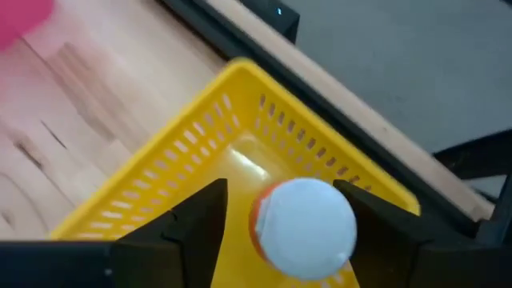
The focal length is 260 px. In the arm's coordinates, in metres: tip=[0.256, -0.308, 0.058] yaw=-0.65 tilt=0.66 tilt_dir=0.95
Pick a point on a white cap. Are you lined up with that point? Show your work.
White cap: pixel (303, 227)
Where the gripper would land if lowered straight down: (281, 189)
Error right in the picture ≈ 0.003 m
Error up in the picture ≈ -0.015 m
Picture right, in the arm's axes = (cos(yaw), sin(yaw)) = (cos(-0.65), sin(-0.65)) = (0.796, -0.605)
Picture up, in the arm's axes = (-sin(yaw), cos(yaw)) = (0.605, 0.796)
Move = error right · picture right + error up · picture up = 0.003 · (0.796, -0.605) + (-0.015) · (0.605, 0.796) = (-0.007, -0.014) m
Goal = tip + move = (0.256, -0.308) + (-0.007, -0.014) = (0.249, -0.322) m
Distance to move = √((-0.007)² + (-0.014)²) = 0.016 m
Lined up (within 0.02 m)? 0.016 < 0.02, so yes
